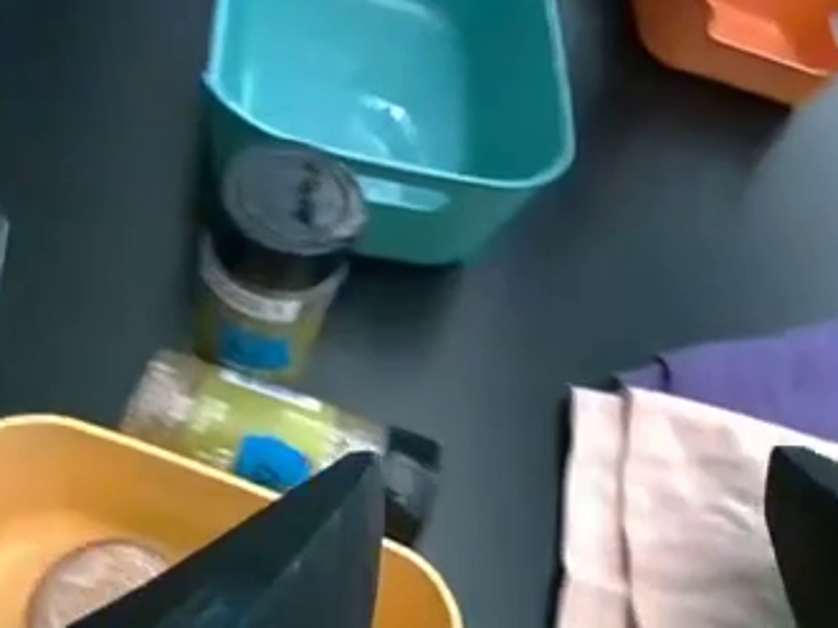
Which way and how far, horizontally and vertically, to line the fingers up with the dark-lidded jar seen at (x=277, y=241)? -> Left: 7.2 cm / up: 0.2 cm
Is the yellow-labelled jar seen at (x=251, y=434) right of the gripper or left of it? -> Left
What is the remaining forward travel for the fingers to reach the yellow-labelled jar seen at (x=251, y=434)? -> Approx. 14.6 cm
What distance along the pointing axis separates the jaws from the dark-lidded jar seen at (x=277, y=241)? -> Approx. 13.6 cm
